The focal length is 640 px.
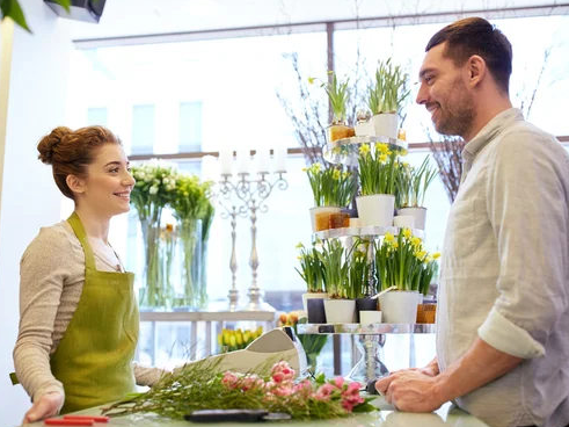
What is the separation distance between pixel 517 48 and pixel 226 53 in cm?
235

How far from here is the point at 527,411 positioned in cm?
116

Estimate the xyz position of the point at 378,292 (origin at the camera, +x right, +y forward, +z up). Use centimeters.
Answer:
(32, 218, -27)

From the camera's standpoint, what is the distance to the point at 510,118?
1395 millimetres

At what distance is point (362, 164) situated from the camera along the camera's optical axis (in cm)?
231

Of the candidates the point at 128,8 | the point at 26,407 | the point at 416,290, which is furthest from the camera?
the point at 128,8

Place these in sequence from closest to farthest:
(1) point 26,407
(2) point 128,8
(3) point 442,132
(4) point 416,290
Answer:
(3) point 442,132 < (4) point 416,290 < (1) point 26,407 < (2) point 128,8

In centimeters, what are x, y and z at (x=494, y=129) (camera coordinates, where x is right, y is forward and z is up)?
(45, 140, 18)

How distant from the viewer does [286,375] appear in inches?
43.9

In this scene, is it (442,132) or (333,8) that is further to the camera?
(333,8)

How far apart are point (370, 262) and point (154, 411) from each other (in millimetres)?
1284

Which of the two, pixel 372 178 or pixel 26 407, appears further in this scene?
pixel 26 407

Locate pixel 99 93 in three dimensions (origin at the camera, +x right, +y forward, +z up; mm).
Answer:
(-1640, 5602, 1061)

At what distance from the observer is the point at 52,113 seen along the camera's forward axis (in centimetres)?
384

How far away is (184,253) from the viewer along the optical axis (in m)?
3.98

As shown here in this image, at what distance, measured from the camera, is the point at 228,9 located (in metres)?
4.99

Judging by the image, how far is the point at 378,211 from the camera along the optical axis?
2227 mm

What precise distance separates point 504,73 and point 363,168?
815 millimetres

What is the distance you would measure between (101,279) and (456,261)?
2.92 ft

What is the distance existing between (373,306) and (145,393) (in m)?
1.12

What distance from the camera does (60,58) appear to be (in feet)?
12.8

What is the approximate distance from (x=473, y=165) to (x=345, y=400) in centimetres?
61
